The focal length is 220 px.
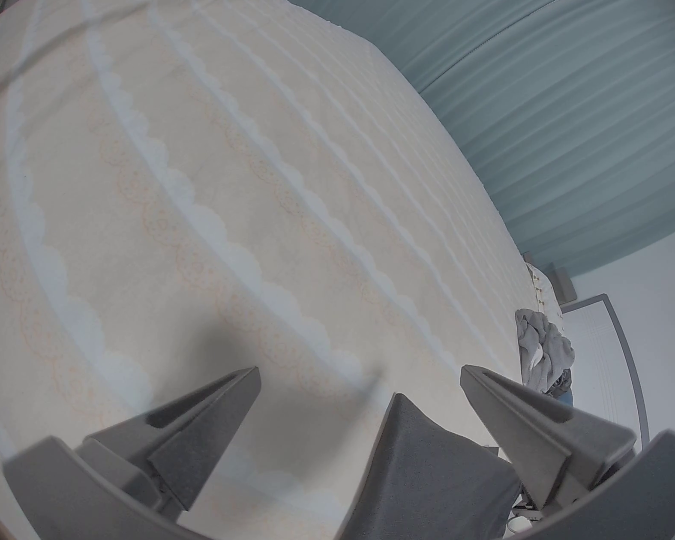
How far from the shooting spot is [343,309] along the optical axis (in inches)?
5.75

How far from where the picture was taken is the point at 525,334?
41.1 cm

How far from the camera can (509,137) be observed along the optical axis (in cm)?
91.6

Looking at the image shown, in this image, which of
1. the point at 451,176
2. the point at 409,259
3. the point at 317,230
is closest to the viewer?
the point at 317,230

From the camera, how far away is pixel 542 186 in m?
0.957

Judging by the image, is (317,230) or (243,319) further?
(317,230)

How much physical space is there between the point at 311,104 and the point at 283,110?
0.175 ft

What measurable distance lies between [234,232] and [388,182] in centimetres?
19.2

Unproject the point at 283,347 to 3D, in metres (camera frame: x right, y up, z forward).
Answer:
(-0.029, -0.041, 0.114)

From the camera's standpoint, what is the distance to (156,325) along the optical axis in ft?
0.267

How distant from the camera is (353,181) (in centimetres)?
20.5

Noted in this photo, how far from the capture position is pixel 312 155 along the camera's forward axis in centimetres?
18.1

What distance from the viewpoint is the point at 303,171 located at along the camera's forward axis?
16.8 centimetres

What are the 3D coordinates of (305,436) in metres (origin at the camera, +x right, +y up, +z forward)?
(-0.018, -0.087, 0.101)

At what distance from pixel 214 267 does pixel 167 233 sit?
3.0 centimetres

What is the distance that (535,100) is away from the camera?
713mm

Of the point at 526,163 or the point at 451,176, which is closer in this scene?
the point at 451,176

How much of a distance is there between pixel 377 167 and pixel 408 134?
22.6 cm

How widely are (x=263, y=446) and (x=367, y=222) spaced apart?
0.176 metres

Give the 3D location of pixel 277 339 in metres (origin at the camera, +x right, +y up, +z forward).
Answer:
(-0.032, -0.036, 0.114)

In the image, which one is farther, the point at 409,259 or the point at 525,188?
the point at 525,188

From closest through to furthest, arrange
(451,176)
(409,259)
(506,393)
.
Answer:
(506,393), (409,259), (451,176)

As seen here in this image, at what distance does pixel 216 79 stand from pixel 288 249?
167mm
